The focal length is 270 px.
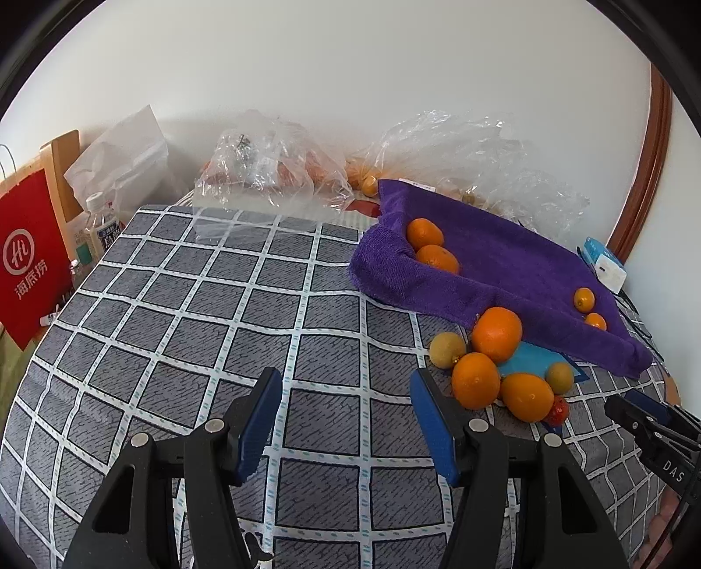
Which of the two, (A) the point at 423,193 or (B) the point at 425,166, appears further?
(B) the point at 425,166

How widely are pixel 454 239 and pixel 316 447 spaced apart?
287mm

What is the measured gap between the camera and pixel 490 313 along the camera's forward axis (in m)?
0.170

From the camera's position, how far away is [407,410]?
0.470 feet

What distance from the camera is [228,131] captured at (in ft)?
0.966

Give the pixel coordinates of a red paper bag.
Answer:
[29,263]

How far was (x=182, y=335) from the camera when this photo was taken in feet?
0.495

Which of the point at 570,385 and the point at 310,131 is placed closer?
the point at 570,385

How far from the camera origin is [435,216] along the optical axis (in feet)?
1.087

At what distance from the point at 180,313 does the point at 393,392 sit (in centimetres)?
15.0

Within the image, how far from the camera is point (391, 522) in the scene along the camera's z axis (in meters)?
0.094

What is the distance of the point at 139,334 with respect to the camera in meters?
0.141

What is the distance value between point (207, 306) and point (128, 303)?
69mm

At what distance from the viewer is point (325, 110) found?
14.83 inches

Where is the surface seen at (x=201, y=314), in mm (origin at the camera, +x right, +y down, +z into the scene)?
(-99, 7, 167)

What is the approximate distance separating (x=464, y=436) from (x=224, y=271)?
0.200m

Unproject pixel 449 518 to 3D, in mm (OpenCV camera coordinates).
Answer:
(52, 107, 96)

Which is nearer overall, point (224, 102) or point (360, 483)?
point (360, 483)
